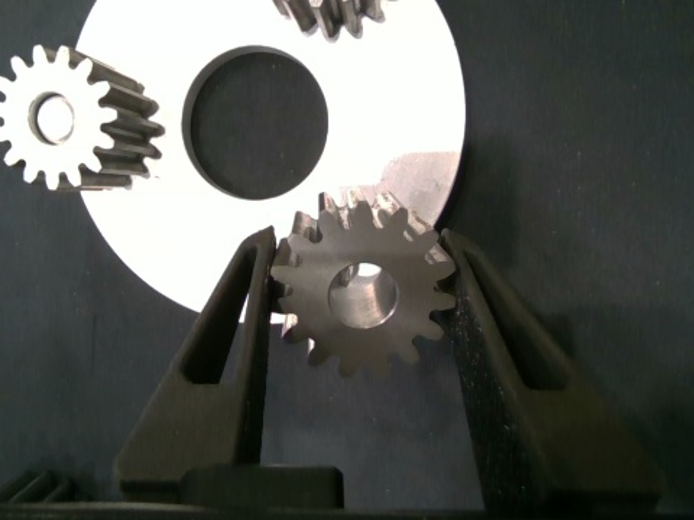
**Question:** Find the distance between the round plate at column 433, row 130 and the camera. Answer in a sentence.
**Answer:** The round plate at column 433, row 130 is at a depth of 15.7 cm.

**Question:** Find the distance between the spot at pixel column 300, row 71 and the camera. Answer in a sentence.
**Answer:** The spot at pixel column 300, row 71 is at a depth of 16.0 cm.

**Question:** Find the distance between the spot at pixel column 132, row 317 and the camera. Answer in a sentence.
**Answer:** The spot at pixel column 132, row 317 is at a depth of 17.9 cm.

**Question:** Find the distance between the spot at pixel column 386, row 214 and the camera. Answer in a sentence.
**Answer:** The spot at pixel column 386, row 214 is at a depth of 10.3 cm.

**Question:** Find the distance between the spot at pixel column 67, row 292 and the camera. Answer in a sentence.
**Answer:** The spot at pixel column 67, row 292 is at a depth of 18.0 cm.

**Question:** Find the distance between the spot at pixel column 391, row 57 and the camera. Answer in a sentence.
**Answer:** The spot at pixel column 391, row 57 is at a depth of 15.4 cm.

